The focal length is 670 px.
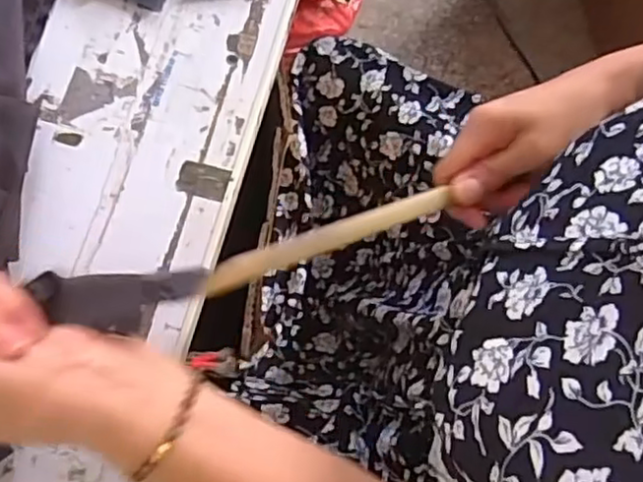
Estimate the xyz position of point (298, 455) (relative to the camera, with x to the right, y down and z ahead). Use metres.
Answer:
(-0.012, 0.118, 0.367)

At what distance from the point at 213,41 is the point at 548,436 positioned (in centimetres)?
33.1

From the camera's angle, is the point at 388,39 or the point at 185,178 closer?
the point at 185,178

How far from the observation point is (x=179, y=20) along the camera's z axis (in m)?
0.46

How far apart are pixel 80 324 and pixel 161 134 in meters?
0.15

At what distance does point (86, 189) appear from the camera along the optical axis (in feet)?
1.40

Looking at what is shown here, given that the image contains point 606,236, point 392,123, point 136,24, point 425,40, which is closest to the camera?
point 606,236

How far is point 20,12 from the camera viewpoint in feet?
1.47

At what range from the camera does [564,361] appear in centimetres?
28.2

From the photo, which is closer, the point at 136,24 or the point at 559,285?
the point at 559,285

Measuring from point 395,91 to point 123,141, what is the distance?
1.161 feet

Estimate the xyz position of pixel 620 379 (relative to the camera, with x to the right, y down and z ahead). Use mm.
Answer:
(117, 54, 258)

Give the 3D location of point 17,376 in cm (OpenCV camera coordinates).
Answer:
(-13.7, 6.1, 30.1)

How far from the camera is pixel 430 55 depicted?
1.32m

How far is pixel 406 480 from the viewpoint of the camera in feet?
1.61

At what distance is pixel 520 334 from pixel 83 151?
295 millimetres

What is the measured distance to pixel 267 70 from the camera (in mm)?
455

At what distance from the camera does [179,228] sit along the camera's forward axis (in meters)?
0.42

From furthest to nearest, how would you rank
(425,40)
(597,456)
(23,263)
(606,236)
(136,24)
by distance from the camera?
(425,40), (136,24), (23,263), (606,236), (597,456)

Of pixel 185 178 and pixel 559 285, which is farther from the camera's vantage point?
pixel 185 178

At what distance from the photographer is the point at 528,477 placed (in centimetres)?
26.8

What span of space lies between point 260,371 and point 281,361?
0.113 ft

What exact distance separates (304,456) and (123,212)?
0.622ft
